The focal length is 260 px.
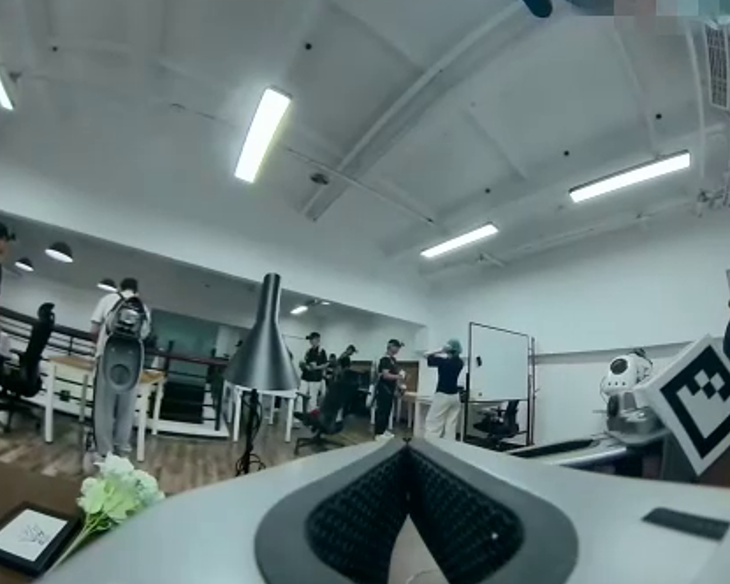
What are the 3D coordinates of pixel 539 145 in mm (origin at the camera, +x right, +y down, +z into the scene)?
(1793, -1610, 2285)

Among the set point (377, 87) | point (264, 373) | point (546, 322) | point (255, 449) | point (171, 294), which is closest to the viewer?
point (264, 373)

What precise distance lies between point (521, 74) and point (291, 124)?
2.414 m

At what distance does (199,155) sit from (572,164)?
183.06 inches

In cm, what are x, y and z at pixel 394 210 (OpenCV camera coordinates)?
(43.2, -123.5, 390.0)

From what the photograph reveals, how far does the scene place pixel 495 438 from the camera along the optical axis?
309.9 centimetres

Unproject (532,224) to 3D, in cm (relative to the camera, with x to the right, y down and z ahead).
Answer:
(235.5, -101.1, 330.8)

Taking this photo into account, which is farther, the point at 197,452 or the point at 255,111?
the point at 197,452

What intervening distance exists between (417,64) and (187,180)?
3309 mm

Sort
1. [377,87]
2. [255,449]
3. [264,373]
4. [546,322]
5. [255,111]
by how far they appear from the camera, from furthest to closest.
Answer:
[546,322], [255,449], [377,87], [255,111], [264,373]

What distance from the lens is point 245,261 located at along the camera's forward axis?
366.4 cm

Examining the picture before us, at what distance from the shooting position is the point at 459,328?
176.82 inches

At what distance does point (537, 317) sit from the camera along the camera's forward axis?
3.439 m

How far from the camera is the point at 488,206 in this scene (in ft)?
10.409

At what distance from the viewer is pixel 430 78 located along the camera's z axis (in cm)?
191.1

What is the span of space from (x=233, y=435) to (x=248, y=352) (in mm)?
3460

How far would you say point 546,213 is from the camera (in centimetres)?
303.6

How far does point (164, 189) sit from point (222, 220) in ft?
3.105

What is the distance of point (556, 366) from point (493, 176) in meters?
2.724

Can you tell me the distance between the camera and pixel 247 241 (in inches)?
146.08

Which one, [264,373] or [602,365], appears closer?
[264,373]

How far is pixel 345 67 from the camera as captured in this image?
211.3cm

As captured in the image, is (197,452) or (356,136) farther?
(356,136)
